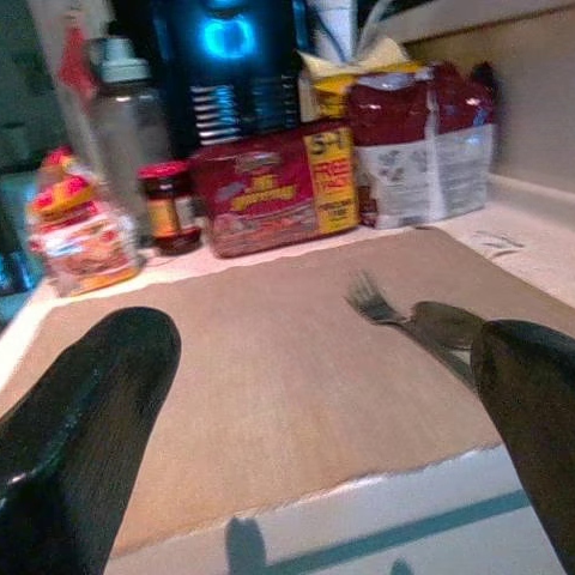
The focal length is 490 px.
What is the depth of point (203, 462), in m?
0.261
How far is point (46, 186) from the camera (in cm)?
50.3
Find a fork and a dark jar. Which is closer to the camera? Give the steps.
Fork: pixel (365, 298), depth ~ 40.9 cm
Dark jar: pixel (165, 185), depth ~ 56.5 cm
Comparison: 40.9 < 56.5
Closer to the camera: fork
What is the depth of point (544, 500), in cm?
8.0
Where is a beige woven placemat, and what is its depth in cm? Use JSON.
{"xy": [298, 398], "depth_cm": 30.0}
